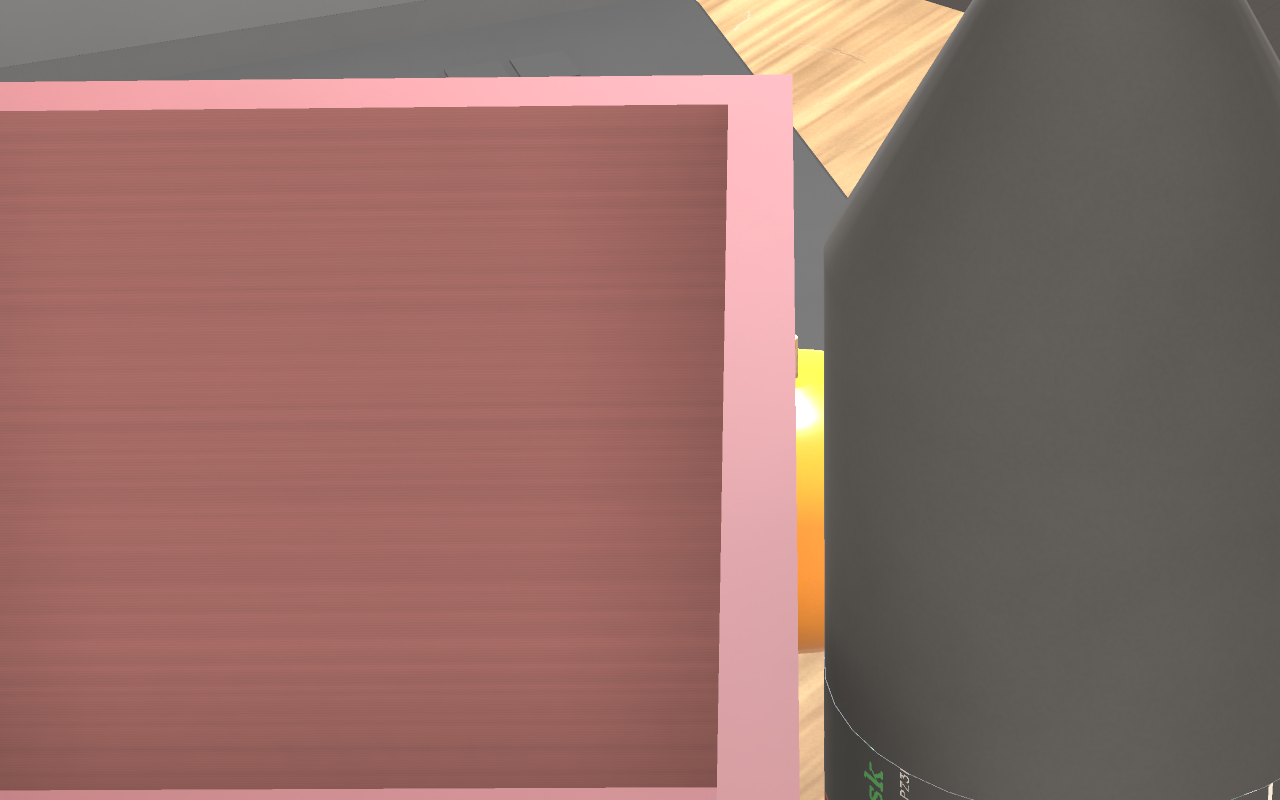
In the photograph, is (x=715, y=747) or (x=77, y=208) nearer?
(x=77, y=208)

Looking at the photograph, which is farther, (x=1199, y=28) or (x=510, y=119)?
(x=510, y=119)

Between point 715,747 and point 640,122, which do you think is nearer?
point 640,122

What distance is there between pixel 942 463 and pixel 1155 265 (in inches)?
1.82

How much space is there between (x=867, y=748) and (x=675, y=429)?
8.25 inches

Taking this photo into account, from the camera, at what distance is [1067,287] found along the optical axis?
67.1 centimetres

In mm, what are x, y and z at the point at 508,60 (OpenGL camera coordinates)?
(-37, 95, -1261)

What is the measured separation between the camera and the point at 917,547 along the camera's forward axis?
2.293ft

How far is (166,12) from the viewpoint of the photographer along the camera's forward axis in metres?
1.26

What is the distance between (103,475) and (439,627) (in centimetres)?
7.9

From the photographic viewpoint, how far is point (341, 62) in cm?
126.3

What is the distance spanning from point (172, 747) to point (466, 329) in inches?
4.92

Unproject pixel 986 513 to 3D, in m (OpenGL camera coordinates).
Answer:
(0.053, -0.017, -0.687)

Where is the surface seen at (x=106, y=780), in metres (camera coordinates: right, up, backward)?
(-0.117, -0.083, -0.981)

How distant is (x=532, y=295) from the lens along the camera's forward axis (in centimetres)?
91.5

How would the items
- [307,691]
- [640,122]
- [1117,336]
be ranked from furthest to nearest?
[307,691], [640,122], [1117,336]

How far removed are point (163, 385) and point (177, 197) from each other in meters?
0.04

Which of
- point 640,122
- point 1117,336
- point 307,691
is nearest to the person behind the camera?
point 1117,336

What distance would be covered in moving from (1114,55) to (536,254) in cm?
26.0

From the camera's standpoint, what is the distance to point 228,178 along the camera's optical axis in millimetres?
903

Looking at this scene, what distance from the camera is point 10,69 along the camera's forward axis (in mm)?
1247

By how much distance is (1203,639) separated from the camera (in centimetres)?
69.5

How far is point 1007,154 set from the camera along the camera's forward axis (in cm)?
67.4
